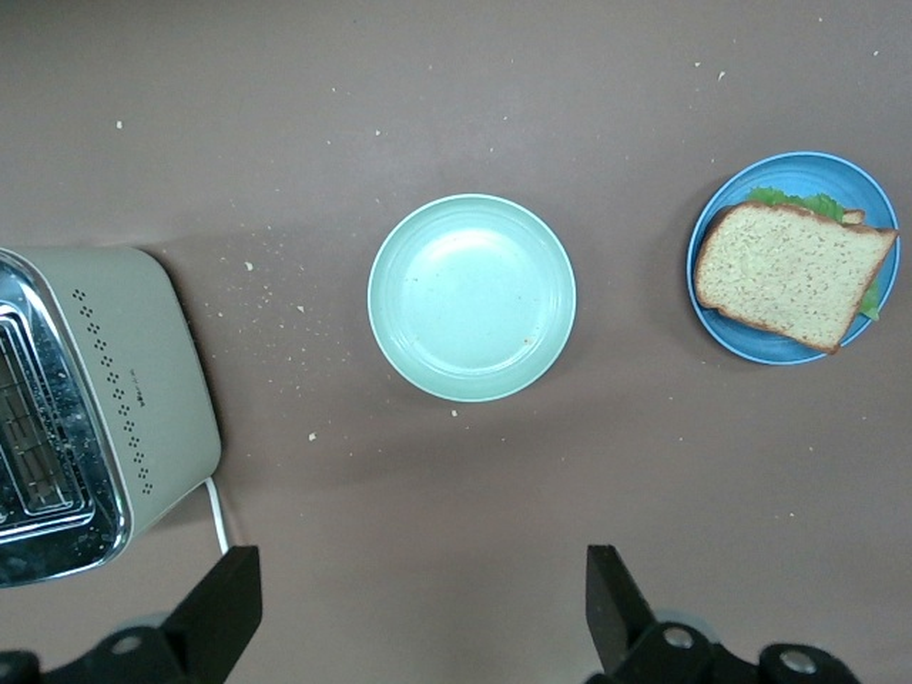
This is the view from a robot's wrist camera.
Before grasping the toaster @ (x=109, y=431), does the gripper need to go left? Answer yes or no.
yes
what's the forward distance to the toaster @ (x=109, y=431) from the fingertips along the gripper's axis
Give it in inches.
9.3 in
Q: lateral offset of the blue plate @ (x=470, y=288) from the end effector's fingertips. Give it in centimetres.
right 2.0 cm
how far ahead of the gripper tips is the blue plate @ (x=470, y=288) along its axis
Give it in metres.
0.387 m
